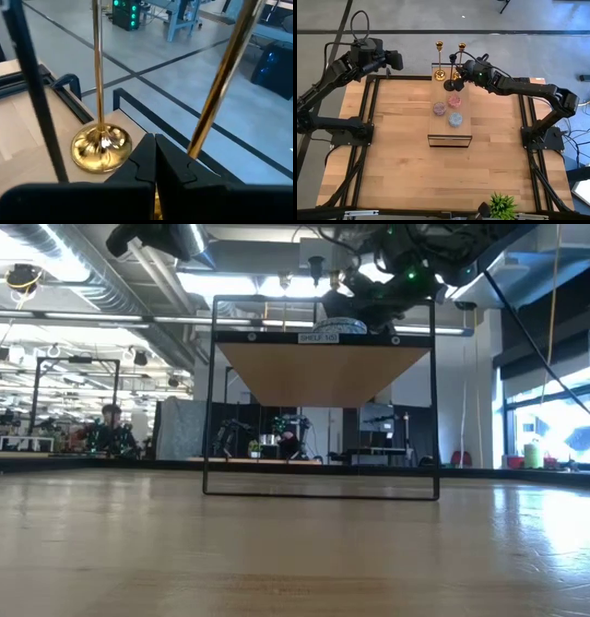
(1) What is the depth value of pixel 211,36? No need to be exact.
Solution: 3.6 m
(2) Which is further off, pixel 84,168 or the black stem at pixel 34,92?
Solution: pixel 84,168
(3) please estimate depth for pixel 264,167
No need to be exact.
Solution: 1.5 m
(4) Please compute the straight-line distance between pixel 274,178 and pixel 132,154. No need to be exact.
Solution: 1.7 m
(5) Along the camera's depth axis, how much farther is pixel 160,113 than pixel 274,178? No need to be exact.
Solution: 0.4 m
